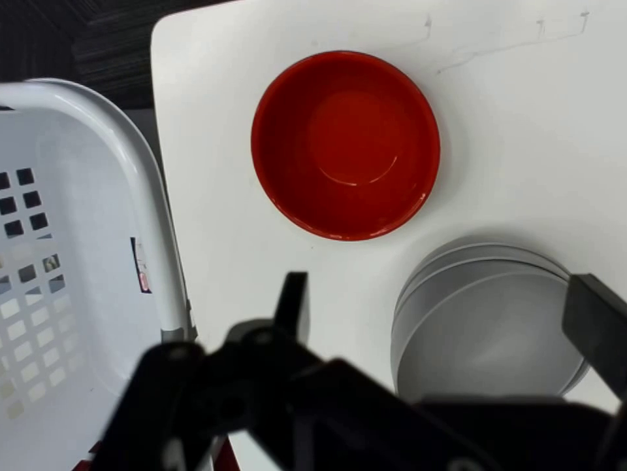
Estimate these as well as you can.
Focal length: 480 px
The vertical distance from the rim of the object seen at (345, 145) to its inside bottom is 5 cm.
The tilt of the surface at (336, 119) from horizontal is 2 degrees.
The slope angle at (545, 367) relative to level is 69 degrees.
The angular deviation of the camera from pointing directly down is 28 degrees.
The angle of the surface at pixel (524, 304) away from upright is 81 degrees.
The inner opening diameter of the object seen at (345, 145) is 15 cm.
